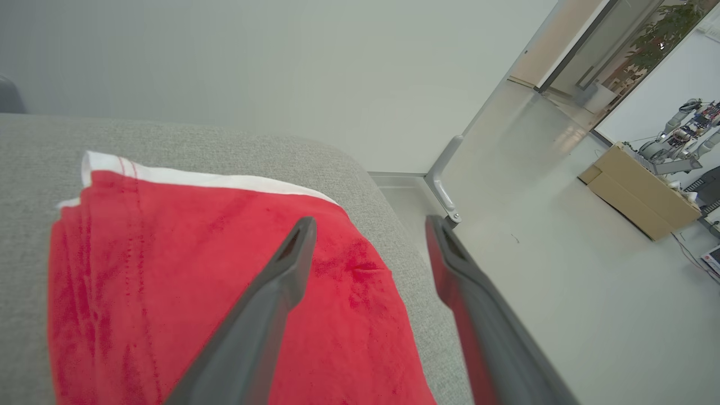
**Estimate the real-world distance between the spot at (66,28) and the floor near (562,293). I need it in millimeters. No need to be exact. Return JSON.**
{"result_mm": 1473}

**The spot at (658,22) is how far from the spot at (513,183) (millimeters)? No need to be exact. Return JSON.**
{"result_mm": 3572}

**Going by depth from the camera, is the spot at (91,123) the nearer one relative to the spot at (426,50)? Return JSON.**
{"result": true}

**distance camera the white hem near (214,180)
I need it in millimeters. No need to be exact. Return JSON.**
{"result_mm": 154}

